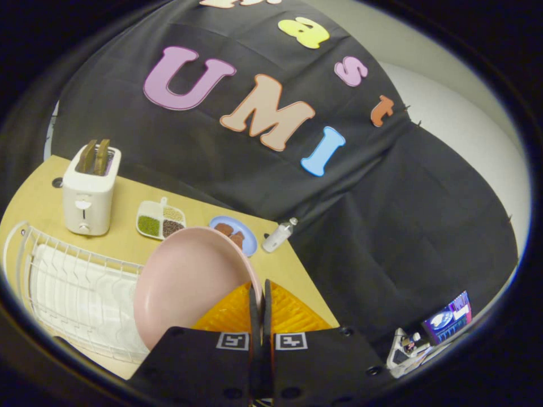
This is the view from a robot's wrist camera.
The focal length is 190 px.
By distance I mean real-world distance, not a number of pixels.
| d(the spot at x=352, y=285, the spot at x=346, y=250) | 28cm |
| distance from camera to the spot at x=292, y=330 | 7cm |
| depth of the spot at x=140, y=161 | 66cm |
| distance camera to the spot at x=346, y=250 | 113cm |
